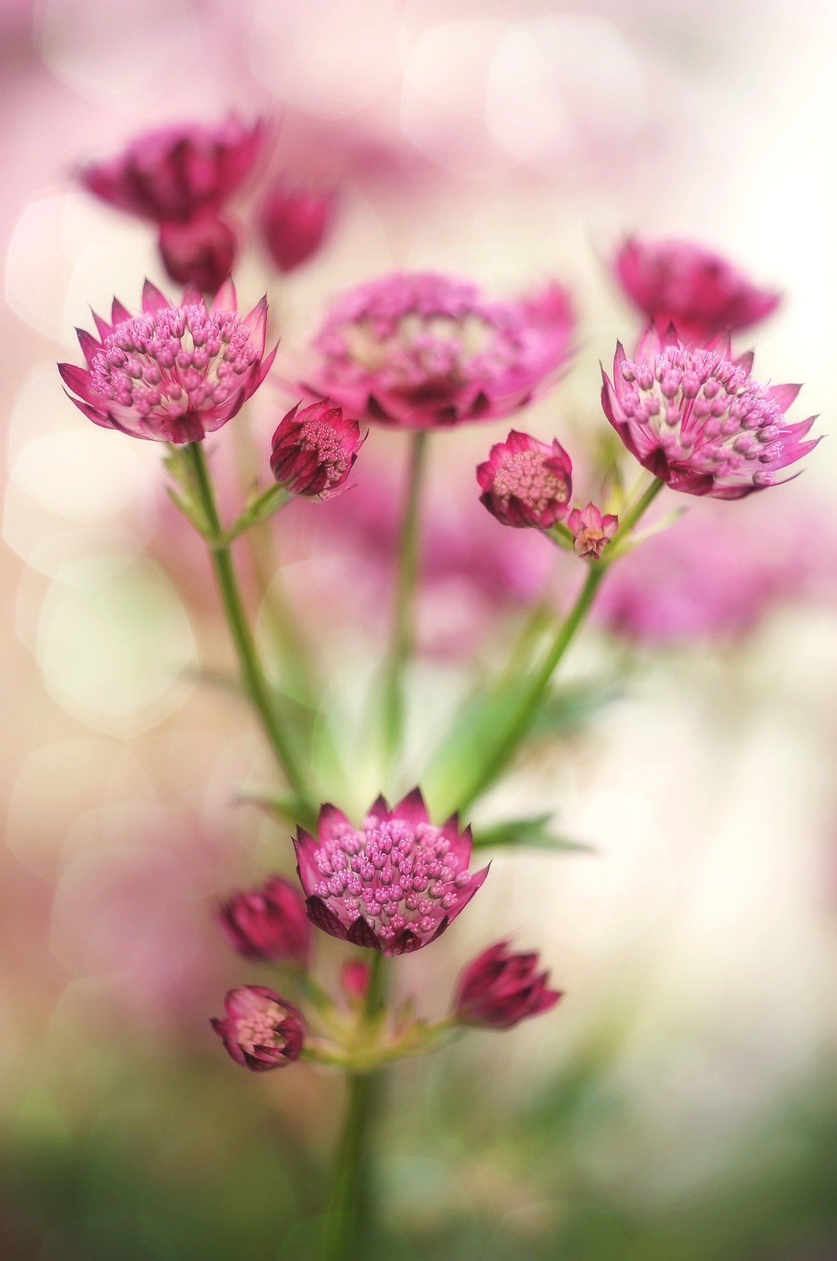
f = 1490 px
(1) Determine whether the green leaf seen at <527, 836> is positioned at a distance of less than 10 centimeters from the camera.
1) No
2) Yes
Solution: 1)
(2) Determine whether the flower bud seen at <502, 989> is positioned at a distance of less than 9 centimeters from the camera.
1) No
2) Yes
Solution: 1)
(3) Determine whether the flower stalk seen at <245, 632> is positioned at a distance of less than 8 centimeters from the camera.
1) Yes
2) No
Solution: 2)
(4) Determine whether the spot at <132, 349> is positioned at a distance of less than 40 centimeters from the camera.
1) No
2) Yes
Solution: 2)
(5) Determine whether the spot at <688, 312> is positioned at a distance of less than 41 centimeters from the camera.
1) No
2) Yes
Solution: 2)
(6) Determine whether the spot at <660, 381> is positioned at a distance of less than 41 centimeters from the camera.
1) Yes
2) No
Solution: 1)
